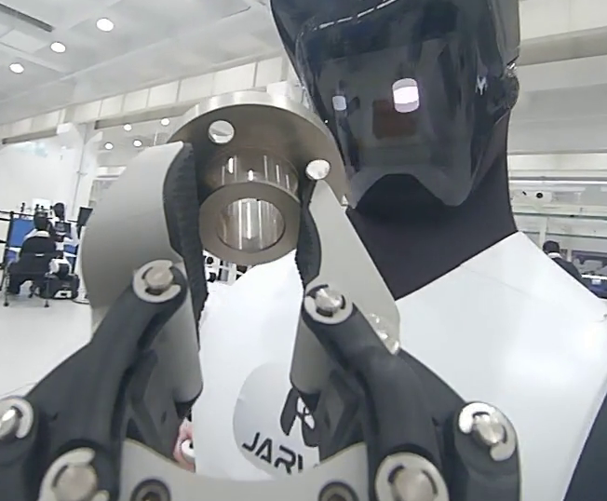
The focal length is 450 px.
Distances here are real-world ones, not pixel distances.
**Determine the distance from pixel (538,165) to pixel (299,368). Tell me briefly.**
Pixel (538,165) and pixel (299,368) are 867.1 cm apart.

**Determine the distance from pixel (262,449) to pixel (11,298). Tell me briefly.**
Pixel (262,449) and pixel (11,298) are 642.2 cm apart.

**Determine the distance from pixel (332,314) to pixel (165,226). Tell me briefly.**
Pixel (332,314) and pixel (165,226) are 4.2 cm apart.

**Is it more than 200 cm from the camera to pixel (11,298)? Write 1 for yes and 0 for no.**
1

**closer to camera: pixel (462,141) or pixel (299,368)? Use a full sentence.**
Measured from the camera, the closer of pixel (462,141) and pixel (299,368) is pixel (299,368).

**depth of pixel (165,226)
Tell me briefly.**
The distance between the lens and pixel (165,226) is 9.9 cm.

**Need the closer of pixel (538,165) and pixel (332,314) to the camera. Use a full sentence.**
Weighing pixel (538,165) against pixel (332,314) for camera distance, the nearer is pixel (332,314).

